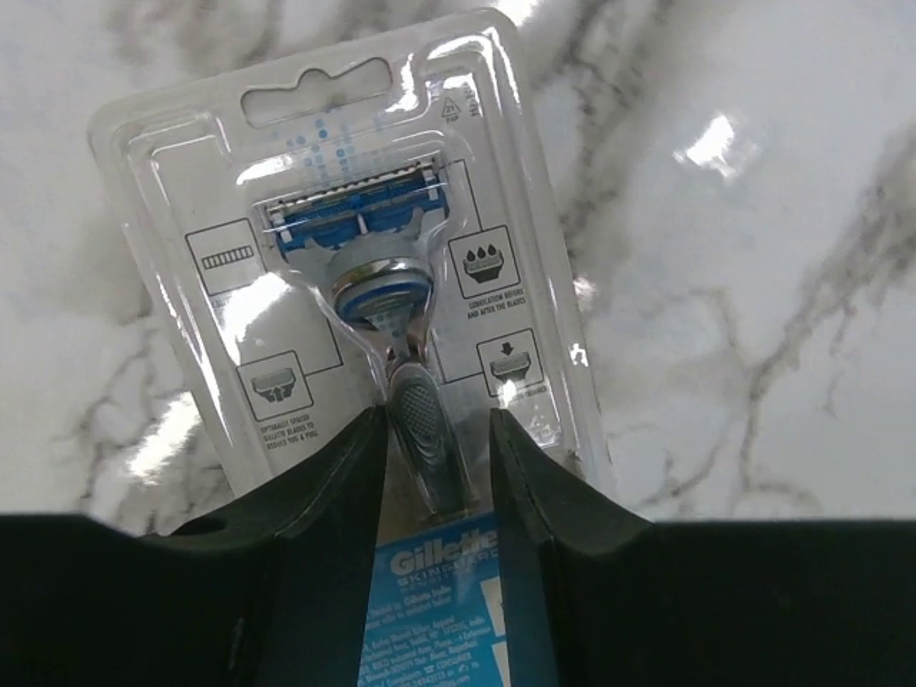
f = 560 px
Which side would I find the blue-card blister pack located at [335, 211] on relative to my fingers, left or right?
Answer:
left
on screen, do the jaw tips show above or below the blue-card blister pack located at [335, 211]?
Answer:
below
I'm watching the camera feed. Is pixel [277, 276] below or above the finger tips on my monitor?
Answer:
above
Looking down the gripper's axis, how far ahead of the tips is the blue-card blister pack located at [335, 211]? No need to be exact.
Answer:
3 cm
